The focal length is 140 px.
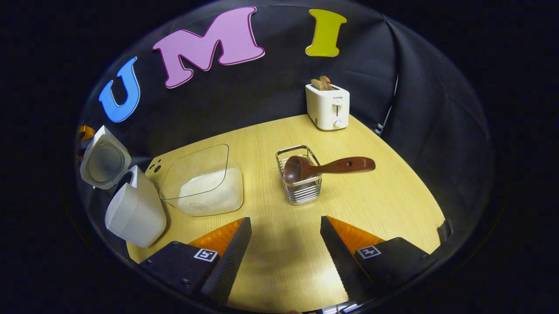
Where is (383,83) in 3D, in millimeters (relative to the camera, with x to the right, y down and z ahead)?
(511, -436, 449)

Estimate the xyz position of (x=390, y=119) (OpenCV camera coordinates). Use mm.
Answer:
(589, -253, 551)

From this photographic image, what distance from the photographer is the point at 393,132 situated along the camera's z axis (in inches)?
22.16

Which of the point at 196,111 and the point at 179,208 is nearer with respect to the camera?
the point at 179,208

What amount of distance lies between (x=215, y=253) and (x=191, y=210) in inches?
11.01

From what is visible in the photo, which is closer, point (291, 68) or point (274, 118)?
point (291, 68)

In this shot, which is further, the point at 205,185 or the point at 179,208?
the point at 205,185

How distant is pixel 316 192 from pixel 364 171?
0.461 feet

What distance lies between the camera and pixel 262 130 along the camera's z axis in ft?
1.90

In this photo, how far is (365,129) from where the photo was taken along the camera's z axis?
0.48 m

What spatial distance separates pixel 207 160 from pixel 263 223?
9.84 inches

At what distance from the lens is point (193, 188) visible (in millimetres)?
349

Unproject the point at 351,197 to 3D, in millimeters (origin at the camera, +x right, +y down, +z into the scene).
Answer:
(169, 99, 294)

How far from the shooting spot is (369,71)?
16.79 inches

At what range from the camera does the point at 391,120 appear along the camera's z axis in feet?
1.80

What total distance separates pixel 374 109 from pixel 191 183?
0.88 metres

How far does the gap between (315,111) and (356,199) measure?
374 millimetres

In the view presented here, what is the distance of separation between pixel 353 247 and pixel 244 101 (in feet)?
1.91

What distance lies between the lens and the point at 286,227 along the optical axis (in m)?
0.27

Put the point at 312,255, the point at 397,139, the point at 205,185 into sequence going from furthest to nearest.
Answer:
the point at 397,139 > the point at 205,185 > the point at 312,255

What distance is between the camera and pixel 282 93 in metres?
0.52

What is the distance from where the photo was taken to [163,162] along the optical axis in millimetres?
544

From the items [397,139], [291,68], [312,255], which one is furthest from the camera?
[397,139]
